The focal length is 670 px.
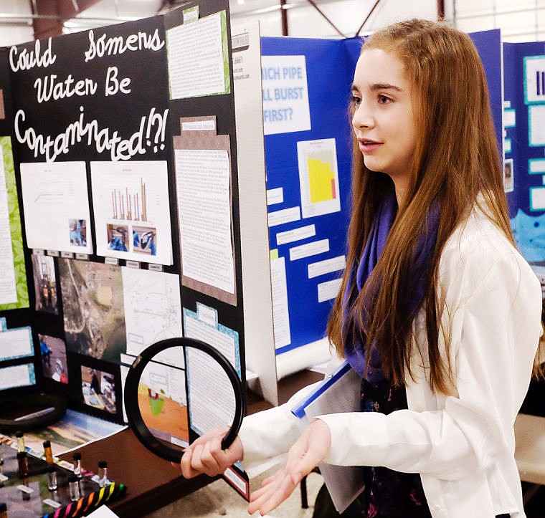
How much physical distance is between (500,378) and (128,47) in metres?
1.36

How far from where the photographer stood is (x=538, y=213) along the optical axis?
377 centimetres

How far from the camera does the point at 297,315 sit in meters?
2.32

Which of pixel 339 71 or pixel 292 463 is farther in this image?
pixel 339 71

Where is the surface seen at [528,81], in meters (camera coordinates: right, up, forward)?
(1.36, 0.94, 3.56)

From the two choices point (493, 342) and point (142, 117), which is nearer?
point (493, 342)

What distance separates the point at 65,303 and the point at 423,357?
4.93 feet

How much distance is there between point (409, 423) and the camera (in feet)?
3.50

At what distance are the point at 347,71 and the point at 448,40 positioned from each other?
1332 millimetres

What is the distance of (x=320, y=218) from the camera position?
7.72 feet

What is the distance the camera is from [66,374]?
235 centimetres

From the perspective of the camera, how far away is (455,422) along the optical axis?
1.06 m

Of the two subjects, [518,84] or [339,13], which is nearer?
[518,84]

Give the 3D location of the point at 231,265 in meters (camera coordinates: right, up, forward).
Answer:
(-0.10, -0.02, 1.57)

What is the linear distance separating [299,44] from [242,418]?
1.45 m

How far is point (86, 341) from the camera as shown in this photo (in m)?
2.24

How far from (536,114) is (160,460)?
9.01 ft

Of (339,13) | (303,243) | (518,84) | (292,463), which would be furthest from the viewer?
(339,13)

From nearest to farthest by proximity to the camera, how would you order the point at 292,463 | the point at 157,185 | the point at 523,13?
the point at 292,463
the point at 157,185
the point at 523,13

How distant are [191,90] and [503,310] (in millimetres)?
968

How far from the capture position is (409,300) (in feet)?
3.59

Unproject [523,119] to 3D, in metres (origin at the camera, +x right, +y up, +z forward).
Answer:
(1.36, 0.76, 3.63)

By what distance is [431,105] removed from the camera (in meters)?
1.09
